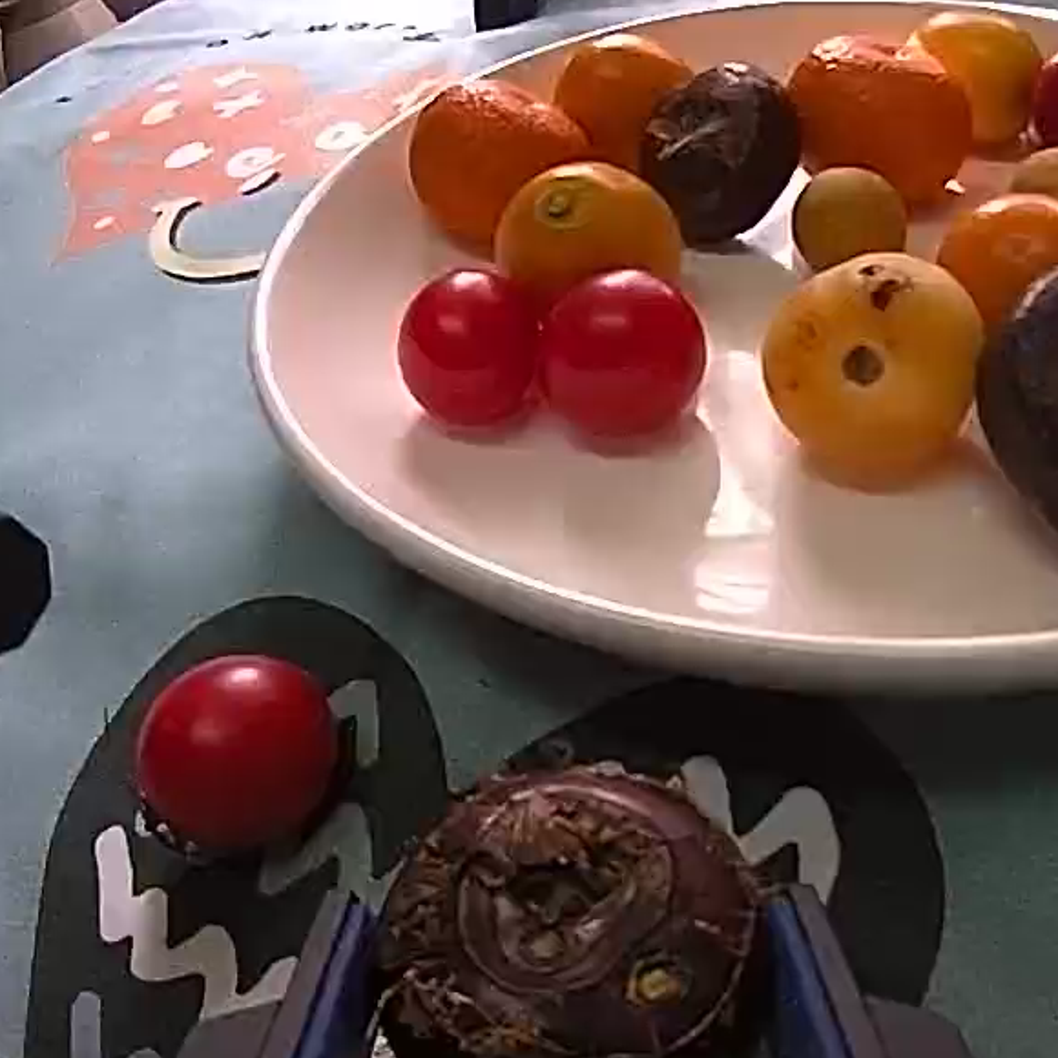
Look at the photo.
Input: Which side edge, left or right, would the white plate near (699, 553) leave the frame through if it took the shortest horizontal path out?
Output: right
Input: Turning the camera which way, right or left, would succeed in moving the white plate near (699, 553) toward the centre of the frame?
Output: right
